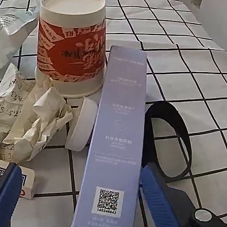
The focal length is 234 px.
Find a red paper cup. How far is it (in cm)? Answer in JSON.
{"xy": [71, 42], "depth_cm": 17.3}
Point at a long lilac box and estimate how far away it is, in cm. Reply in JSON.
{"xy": [114, 148], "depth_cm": 13.4}
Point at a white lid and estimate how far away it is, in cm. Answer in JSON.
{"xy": [80, 123], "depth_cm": 16.4}
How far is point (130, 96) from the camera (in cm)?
15.8
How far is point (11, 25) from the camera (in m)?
0.172
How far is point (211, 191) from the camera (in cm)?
16.0
